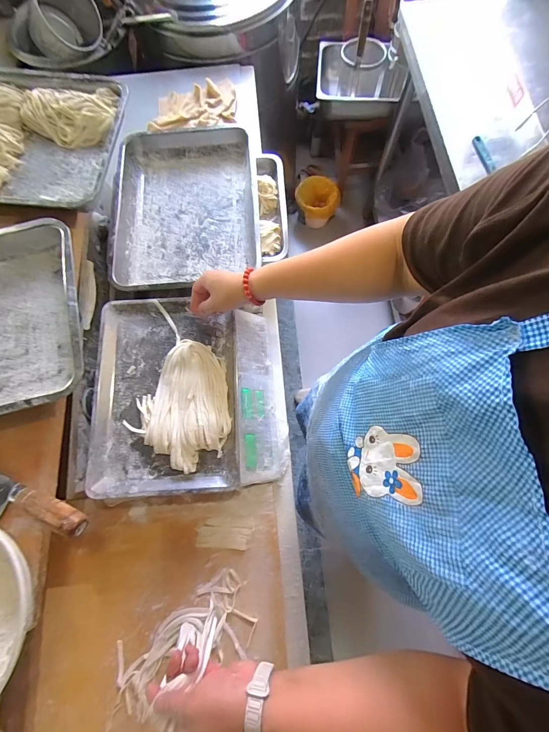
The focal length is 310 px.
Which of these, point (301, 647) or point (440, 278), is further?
point (301, 647)

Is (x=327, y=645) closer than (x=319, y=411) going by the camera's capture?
No

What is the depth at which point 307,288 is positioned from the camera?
44.3cm

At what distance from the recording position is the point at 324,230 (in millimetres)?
1657

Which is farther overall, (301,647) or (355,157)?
(355,157)

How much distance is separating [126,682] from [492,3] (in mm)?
1923

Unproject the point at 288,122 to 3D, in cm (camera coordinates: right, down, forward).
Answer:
(6.7, -112.7, 145.7)

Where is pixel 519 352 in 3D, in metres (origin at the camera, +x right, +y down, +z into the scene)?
(0.159, -0.009, 0.203)

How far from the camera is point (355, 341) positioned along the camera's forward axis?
1515 millimetres

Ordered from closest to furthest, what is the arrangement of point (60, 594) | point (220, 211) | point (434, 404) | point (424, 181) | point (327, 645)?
point (434, 404) < point (60, 594) < point (220, 211) < point (327, 645) < point (424, 181)

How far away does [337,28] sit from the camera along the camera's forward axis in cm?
136.9

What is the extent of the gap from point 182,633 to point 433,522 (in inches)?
19.61

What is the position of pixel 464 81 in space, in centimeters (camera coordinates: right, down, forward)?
(70.8, -105.9, 117.0)

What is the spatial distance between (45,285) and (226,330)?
295 millimetres

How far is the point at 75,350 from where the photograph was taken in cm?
42.2

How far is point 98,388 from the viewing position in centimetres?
54.7

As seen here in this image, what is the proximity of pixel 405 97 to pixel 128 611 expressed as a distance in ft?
5.57

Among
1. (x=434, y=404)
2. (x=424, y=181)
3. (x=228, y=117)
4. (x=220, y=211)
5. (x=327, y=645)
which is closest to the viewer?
(x=434, y=404)

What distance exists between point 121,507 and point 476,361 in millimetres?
625

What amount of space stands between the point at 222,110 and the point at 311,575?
1603mm

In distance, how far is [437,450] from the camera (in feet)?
0.80

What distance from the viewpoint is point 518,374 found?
0.662 ft

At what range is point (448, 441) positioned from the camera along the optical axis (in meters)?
0.24
